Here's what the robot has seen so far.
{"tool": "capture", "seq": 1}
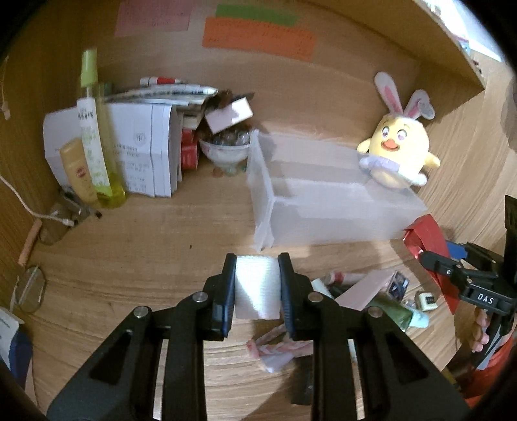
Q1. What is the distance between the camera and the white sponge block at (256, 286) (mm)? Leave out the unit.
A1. 98

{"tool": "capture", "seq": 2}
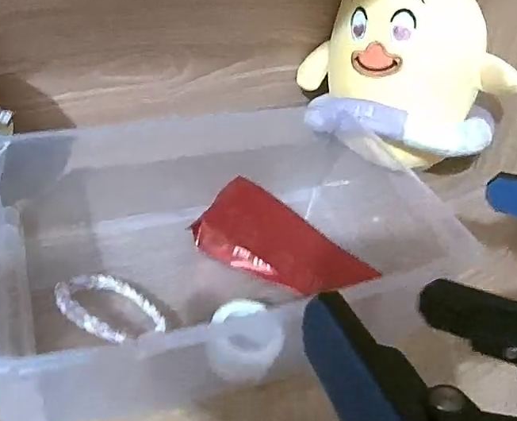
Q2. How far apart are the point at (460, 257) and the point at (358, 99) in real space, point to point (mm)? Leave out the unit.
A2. 168

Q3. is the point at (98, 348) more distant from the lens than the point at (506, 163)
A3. No

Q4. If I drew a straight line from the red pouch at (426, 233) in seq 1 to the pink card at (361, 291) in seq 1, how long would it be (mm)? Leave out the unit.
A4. 111

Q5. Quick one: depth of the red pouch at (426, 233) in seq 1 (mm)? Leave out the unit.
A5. 165

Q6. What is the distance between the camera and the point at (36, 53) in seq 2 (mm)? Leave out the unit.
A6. 335

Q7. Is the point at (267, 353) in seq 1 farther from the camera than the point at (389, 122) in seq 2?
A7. No

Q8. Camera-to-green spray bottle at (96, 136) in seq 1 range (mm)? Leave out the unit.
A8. 164

